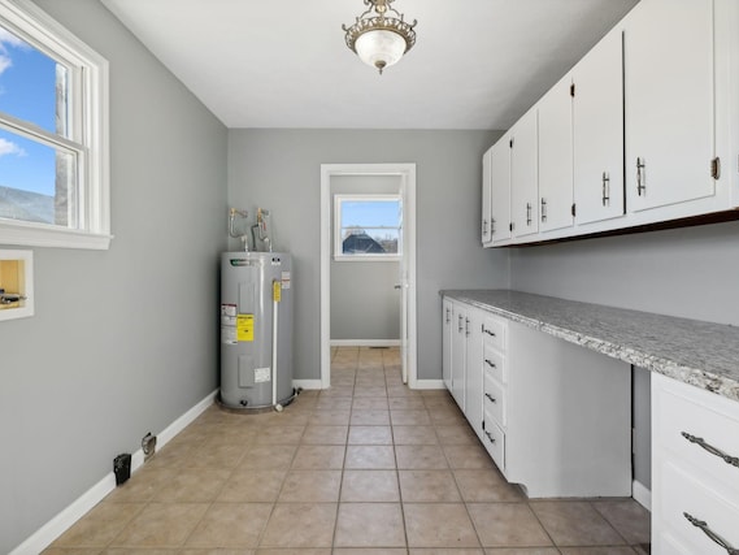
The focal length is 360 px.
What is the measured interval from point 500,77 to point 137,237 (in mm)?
2596

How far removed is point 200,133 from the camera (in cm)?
290

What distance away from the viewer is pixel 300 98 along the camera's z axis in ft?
9.36

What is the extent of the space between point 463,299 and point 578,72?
4.97 feet

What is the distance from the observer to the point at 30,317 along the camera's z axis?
1458 mm

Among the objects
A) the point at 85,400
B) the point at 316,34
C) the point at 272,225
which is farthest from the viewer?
the point at 272,225

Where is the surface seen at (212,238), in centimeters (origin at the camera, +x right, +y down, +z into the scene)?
(-135, -34, 313)

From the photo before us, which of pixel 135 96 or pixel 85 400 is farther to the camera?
pixel 135 96

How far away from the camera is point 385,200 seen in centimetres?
535

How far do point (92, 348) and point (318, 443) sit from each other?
4.62 ft

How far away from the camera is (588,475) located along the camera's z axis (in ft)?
5.92

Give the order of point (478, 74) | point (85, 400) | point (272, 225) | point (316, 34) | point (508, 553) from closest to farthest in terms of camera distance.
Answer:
point (508, 553)
point (85, 400)
point (316, 34)
point (478, 74)
point (272, 225)

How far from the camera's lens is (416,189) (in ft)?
11.5

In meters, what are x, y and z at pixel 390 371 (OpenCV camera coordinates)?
(0.24, 1.06, 4.11)

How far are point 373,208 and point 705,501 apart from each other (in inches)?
192

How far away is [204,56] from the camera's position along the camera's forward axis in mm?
2305

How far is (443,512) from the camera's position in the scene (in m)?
1.70

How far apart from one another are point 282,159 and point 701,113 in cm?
307

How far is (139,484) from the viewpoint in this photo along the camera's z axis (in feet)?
6.40

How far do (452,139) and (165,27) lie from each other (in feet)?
7.98

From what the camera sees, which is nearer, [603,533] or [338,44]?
[603,533]

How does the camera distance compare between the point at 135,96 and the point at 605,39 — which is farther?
the point at 135,96

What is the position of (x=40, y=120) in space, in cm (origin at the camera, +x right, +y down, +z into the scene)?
(-144, -69, 159)
